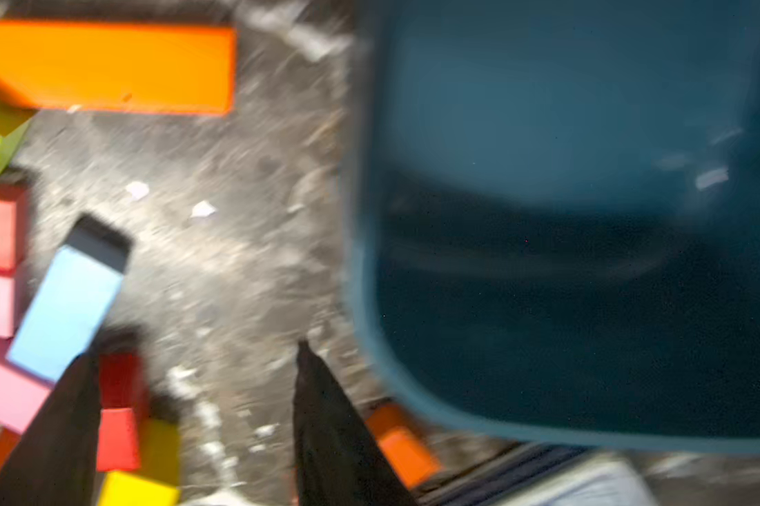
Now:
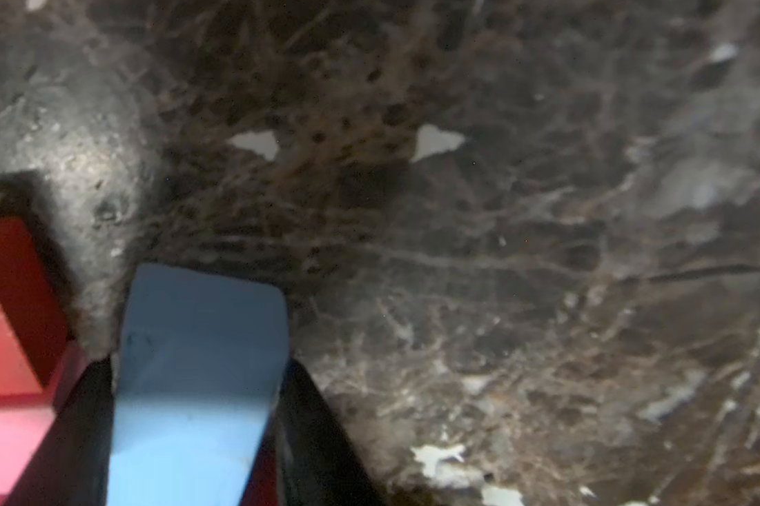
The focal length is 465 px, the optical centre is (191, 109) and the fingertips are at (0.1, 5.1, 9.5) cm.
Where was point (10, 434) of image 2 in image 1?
out of view
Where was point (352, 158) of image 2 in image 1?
[171, 206]
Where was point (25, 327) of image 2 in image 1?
[16, 236]
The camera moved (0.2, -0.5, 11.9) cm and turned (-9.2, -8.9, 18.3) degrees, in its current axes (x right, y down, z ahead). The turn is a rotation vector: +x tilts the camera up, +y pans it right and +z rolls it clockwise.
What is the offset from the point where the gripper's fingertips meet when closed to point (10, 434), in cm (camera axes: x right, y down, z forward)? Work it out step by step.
Same point in image 1: out of view, so can't triangulate
Estimated depth ≈ 9.3 cm
Right of the camera ≈ -3.6 cm
Down from the camera ≈ 6.1 cm
From the fingertips = (right, down, depth) − fingertips = (-3.6, 6.1, 9.3) − (0.1, 5.1, 9.5) = (-3.7, 1.0, -0.2) cm
Would the fingertips close on that exact spot? maybe
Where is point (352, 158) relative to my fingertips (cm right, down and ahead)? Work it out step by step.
Same point in image 1: (171, 206)
Lens distortion: small, but non-square pixels can throw off triangulation
Estimated depth ≈ 7.7 cm
Right of the camera = (x − centre x) × depth ÷ focal length = (352 − 191) × 7.7 ÷ 465 = 2.7 cm
Down from the camera = (y − centre y) × depth ÷ focal length = (158 − 109) × 7.7 ÷ 465 = 0.8 cm
From the fingertips = (right, down, depth) − fingertips = (2.7, 0.8, 7.7) − (0.1, 5.1, 9.5) = (2.6, -4.3, -1.8) cm
Would the fingertips close on that exact spot? no
